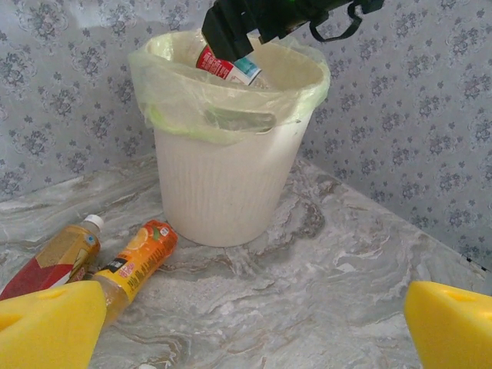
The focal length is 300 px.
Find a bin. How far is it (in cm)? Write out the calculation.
Position in the image: (224, 185)
Edges: (156, 150), (313, 112)
Size in pixels = sqrt((313 - 156)^2 + (150 - 112)^2) = 162 px
True size: about 23.9 cm
Distance from the camera = focal length * true size / size in pixels = 300 * 23.9 / 162 = 44.3 cm
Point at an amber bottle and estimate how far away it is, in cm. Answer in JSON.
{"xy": [54, 257], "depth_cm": 39.8}
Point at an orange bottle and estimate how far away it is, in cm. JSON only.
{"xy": [139, 257], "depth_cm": 42.9}
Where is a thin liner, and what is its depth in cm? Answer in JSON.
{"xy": [231, 115], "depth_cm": 35.0}
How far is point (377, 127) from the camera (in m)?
0.731
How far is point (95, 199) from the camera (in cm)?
57.9
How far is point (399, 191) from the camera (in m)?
0.748
